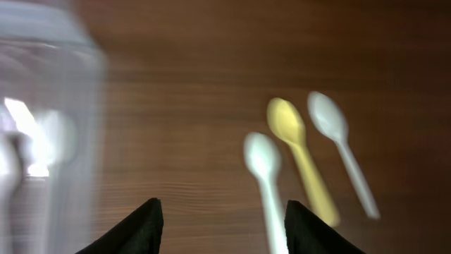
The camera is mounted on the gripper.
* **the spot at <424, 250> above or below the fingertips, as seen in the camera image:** below
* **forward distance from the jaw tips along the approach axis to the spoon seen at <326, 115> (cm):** 19.4
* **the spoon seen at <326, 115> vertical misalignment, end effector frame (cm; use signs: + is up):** -3.5
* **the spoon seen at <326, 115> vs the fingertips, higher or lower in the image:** higher
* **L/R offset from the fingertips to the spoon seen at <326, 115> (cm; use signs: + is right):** 12.8
